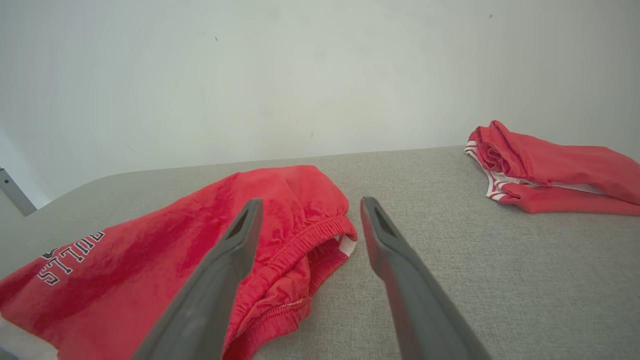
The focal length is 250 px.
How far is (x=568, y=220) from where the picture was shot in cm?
23.6

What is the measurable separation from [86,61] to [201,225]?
0.766 m

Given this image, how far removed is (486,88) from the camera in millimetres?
505

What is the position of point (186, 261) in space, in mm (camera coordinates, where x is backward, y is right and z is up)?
(-239, -131, -61)

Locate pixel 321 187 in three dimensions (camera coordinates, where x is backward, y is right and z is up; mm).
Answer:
(-243, 2, 13)

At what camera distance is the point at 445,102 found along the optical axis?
0.534m

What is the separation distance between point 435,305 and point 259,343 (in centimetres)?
13.9

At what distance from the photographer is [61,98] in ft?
2.341

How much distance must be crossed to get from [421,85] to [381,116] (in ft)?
0.343

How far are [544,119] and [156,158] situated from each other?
1029mm

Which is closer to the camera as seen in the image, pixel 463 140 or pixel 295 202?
pixel 295 202

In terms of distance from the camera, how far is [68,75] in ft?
2.202

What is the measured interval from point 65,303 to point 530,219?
45.3 centimetres

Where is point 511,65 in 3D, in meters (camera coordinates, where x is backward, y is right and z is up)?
(-0.477, 0.389, 0.272)

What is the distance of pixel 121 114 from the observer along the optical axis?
700mm

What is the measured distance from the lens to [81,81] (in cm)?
67.2

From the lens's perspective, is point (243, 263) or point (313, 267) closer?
point (243, 263)

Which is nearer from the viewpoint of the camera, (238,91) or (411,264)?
(411,264)

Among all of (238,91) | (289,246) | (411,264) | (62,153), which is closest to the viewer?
(411,264)

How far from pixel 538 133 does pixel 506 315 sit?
0.552 metres

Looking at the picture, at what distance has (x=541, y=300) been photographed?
0.178 m

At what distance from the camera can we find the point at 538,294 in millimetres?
181

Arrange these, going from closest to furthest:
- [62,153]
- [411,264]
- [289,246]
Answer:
[411,264]
[289,246]
[62,153]
